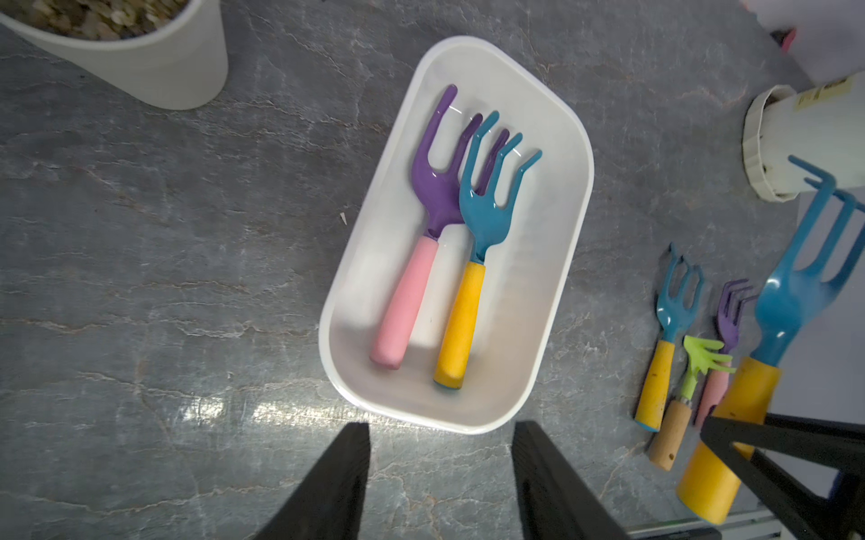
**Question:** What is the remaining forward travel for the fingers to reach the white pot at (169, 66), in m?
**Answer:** 0.110m

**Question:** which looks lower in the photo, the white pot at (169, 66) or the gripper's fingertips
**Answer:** the gripper's fingertips

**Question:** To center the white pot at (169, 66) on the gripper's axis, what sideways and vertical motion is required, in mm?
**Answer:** 129mm to the left / 103mm up

